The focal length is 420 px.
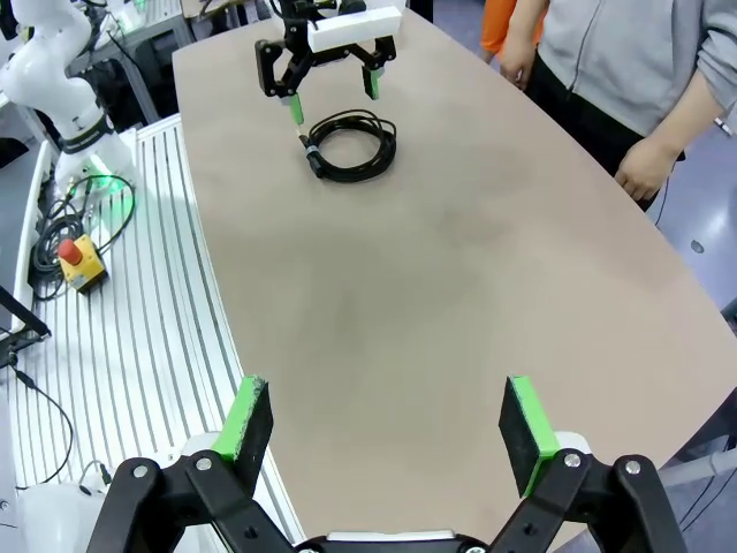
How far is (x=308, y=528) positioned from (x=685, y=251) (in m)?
1.968

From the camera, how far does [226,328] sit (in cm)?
62.8

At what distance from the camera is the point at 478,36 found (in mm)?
2430

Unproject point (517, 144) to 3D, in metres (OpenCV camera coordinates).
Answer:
(0.236, -0.233, 0.605)

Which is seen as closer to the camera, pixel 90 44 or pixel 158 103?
pixel 90 44

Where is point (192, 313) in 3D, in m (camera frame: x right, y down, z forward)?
(-0.291, 0.038, 0.644)

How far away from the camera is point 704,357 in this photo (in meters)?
0.412

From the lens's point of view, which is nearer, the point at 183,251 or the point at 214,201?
the point at 214,201

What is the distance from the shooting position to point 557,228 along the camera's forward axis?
0.518 metres

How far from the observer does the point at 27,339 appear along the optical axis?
58.4cm

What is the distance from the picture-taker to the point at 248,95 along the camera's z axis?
0.703m

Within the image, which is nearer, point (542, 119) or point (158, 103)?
point (542, 119)

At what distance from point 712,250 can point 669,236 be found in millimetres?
277

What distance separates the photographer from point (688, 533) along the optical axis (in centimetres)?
92.8

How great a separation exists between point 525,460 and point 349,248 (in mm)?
418

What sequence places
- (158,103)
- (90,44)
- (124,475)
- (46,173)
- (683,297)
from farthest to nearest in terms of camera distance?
1. (158,103)
2. (90,44)
3. (46,173)
4. (683,297)
5. (124,475)

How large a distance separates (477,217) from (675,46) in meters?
0.467

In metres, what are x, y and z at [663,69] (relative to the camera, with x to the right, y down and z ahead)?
(0.486, -0.366, 0.488)

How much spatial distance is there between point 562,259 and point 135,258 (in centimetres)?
72.8

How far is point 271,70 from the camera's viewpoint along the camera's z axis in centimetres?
37.4

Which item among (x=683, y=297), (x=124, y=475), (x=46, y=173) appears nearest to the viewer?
(x=124, y=475)

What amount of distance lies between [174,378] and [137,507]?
0.569 m

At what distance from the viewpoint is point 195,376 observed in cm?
58.8
